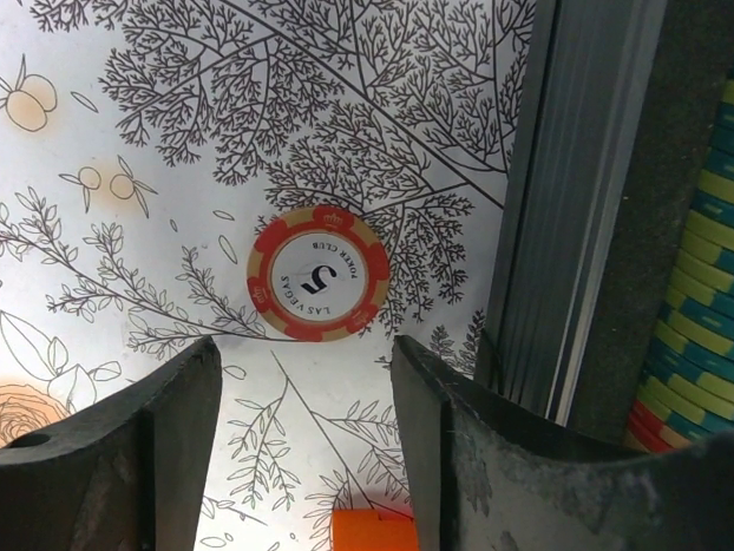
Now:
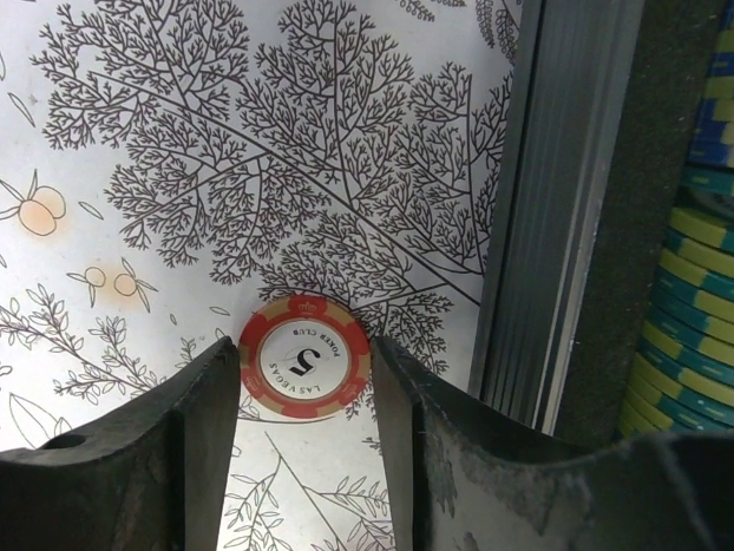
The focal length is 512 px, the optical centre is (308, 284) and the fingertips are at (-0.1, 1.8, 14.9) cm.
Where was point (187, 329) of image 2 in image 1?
[188, 236]
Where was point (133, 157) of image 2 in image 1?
[130, 40]
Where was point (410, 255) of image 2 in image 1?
[428, 151]
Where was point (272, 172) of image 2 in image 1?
[280, 57]
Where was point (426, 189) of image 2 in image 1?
[447, 75]
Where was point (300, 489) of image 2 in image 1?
[308, 414]
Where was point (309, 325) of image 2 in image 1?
[330, 239]
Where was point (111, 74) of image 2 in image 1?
out of view
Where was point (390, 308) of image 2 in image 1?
[406, 211]
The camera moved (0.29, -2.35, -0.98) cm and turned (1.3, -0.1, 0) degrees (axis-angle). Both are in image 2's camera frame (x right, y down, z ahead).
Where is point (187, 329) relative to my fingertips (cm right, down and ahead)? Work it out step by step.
In image 1: (188, 236)
Lens distortion: small
Without the rotation = (188, 236) rotated by (-1.3, 0.1, 0) degrees = (189, 248)
Parallax in y = 248 - 329 = -81 px
Pixels from centre = 248 - 284 = -36 px
Depth = (focal length × move down - pixels from centre × move ahead) / parallax = (512 × (-2.35) - (-36) × (-0.98)) / (-81) = (-1203.2 - 35.28) / (-81) = -1238.48 / (-81) = 15.3 cm
Right of the camera = (x - centre x) × depth / focal length = (187 - 308) × 15.3 / 512 = -3.6 cm
Down from the camera = (y - centre y) × depth / focal length = (329 - 284) × 15.3 / 512 = 1.3 cm
From the fingertips = (right, down, depth) - fingertips = (-3.6, 1.3, 15.3) - (-0.1, 1.8, 14.9) = (-3.5, -0.5, 0.4) cm
Between the fingers? maybe
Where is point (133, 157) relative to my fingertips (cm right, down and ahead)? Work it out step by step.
In image 1: (130, 40)
Lens distortion: small
Without the rotation = (130, 40) rotated by (-1.3, 0.1, 0) degrees = (133, 54)
Parallax in y = 54 - 157 = -103 px
Pixels from centre = 54 - 284 = -230 px
Depth = (focal length × move down - pixels from centre × move ahead) / parallax = (512 × (-2.35) - (-230) × (-0.98)) / (-103) = (-1203.2 - 225.4) / (-103) = -1428.6 / (-103) = 13.9 cm
Right of the camera = (x - centre x) × depth / focal length = (133 - 308) × 13.9 / 512 = -4.8 cm
Down from the camera = (y - centre y) × depth / focal length = (157 - 284) × 13.9 / 512 = -3.4 cm
From the fingertips = (right, down, depth) - fingertips = (-4.8, -3.4, 13.9) - (-0.1, 1.8, 14.9) = (-4.7, -5.2, -1.0) cm
Between the fingers? no
